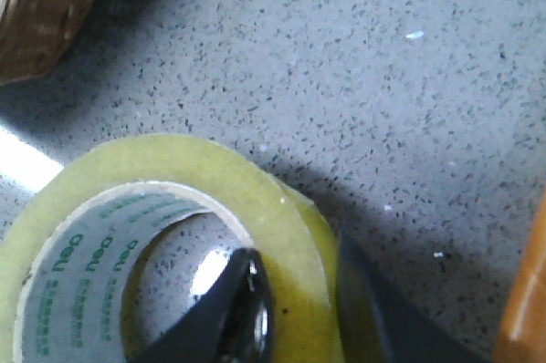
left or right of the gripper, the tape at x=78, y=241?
left
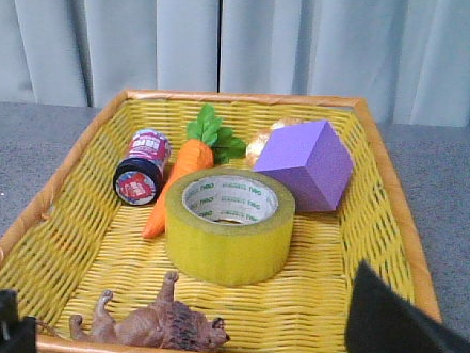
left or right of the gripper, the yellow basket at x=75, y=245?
left
